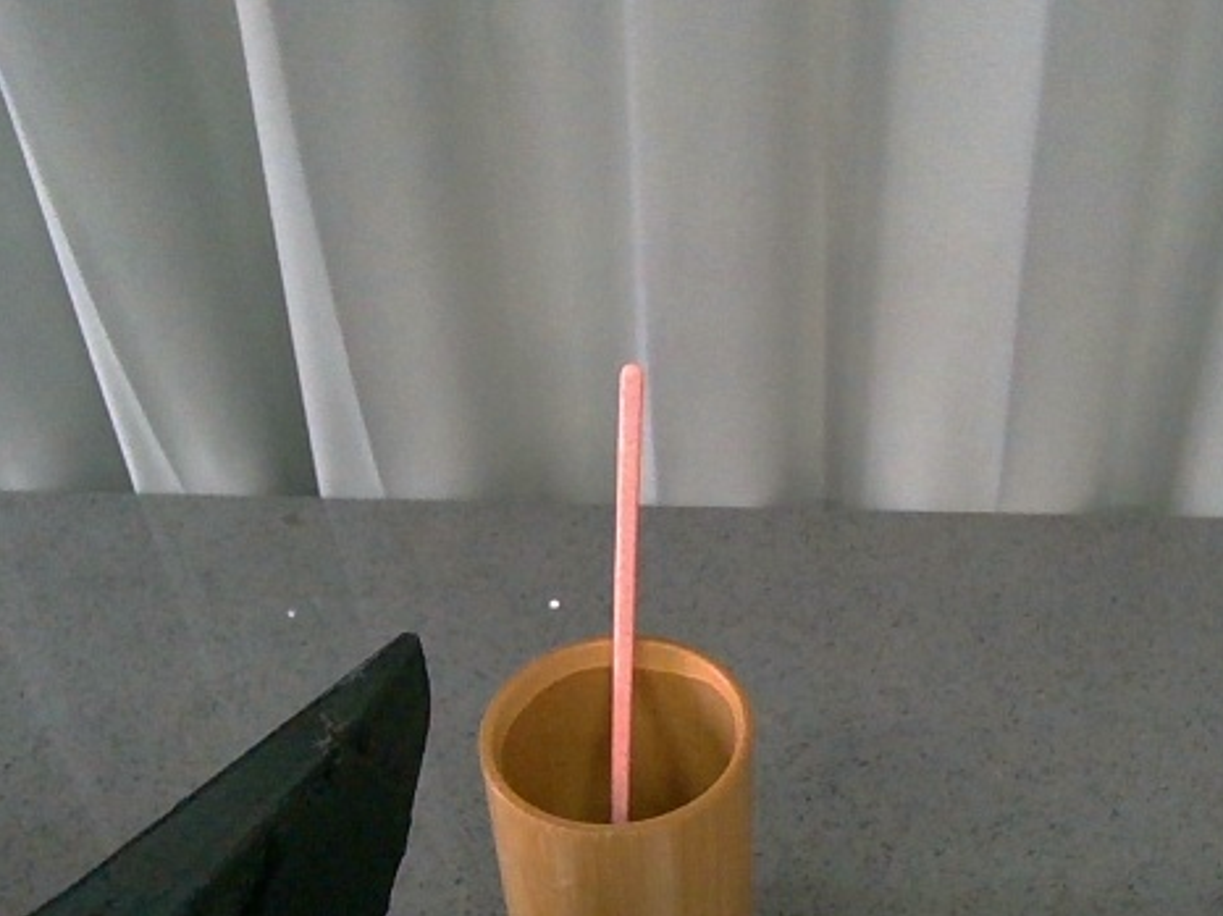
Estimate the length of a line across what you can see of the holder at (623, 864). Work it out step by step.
Real size ≈ 7.5 cm
Opposite edges: (497, 842), (751, 842)
Size in the image = 751 − 497 = 254 px
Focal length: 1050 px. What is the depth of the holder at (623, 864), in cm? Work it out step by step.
Distance = focal length × real size ÷ size in the image = 1050 × 7.5 ÷ 254 = 31.0 cm
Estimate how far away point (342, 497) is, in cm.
65.4
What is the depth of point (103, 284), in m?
0.58
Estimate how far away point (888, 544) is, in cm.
61.2
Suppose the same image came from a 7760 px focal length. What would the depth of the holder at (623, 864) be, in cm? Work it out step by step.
Distance = focal length × real size ÷ size in the image = 7760 × 7.5 ÷ 254 = 229.1 cm
